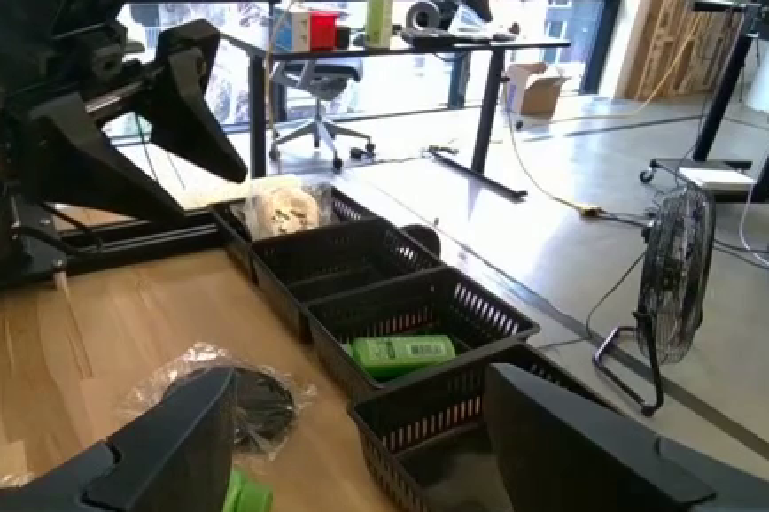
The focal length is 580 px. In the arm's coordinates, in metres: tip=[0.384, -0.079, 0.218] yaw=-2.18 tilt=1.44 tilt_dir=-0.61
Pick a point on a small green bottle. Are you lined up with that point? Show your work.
Small green bottle: pixel (394, 356)
Where the gripper would land if lowered straight down: below the picture
Error right in the picture ≈ 0.051 m
Error up in the picture ≈ 0.285 m
Picture right, in the arm's axes = (cos(yaw), sin(yaw)) = (cos(-2.18), sin(-2.18)) = (-0.572, -0.820)
Picture up, in the arm's axes = (-sin(yaw), cos(yaw)) = (0.820, -0.572)
Move = error right × picture right + error up × picture up = 0.051 × (-0.572, -0.820) + 0.285 × (0.820, -0.572) = (0.205, -0.205) m
Target = tip + move = (0.384, -0.079) + (0.205, -0.205) = (0.589, -0.284) m
Length of the move = √(0.205² + (-0.205)²) = 0.290 m
Lined up (within 0.02 m)? 0.290 ≥ 0.02, so no
